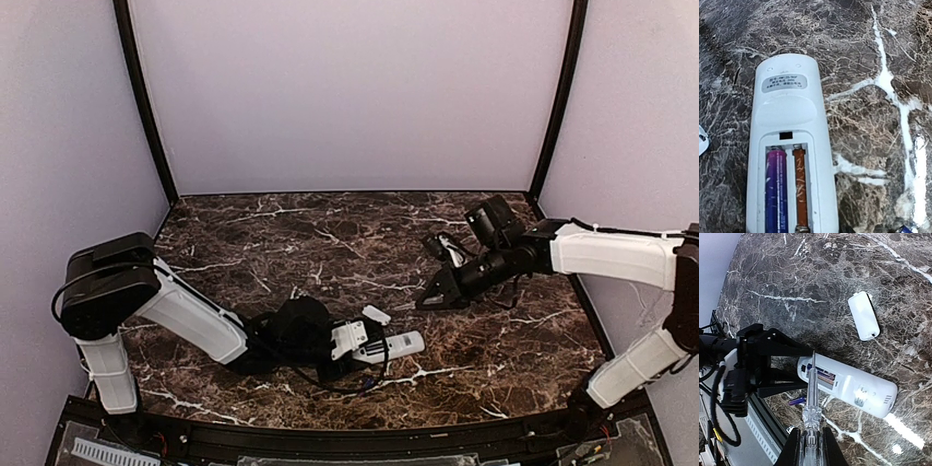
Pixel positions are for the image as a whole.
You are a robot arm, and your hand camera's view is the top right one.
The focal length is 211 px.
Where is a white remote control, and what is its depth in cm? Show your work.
Position in the image: (784, 107)
Endpoints: (748, 164), (832, 162)
Apparent span = √((832 − 748)² + (164 − 162)²) = 84 px
True span ≈ 4.3 cm
Depth = focal length × true span ÷ apparent span = 211 × 4.3 ÷ 84 = 10.8 cm
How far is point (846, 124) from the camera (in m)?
0.126
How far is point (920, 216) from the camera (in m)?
0.091
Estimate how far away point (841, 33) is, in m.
0.164
